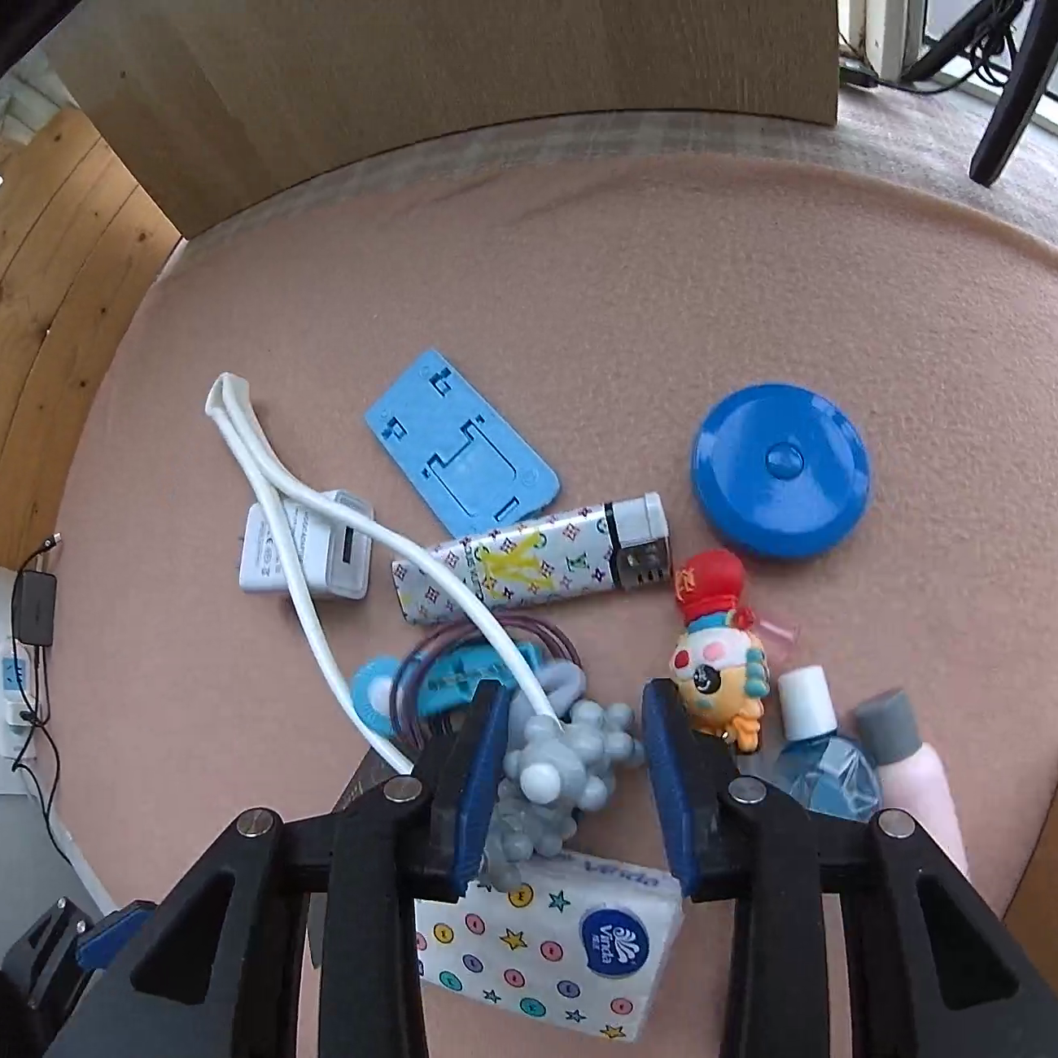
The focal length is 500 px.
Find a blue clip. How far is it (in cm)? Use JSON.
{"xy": [465, 461], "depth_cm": 15.3}
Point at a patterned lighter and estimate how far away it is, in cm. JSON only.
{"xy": [605, 545], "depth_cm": 13.0}
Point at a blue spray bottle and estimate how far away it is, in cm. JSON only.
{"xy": [822, 769], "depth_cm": 10.5}
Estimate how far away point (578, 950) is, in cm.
9.7
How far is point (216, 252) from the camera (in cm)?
26.8
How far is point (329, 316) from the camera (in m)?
0.196
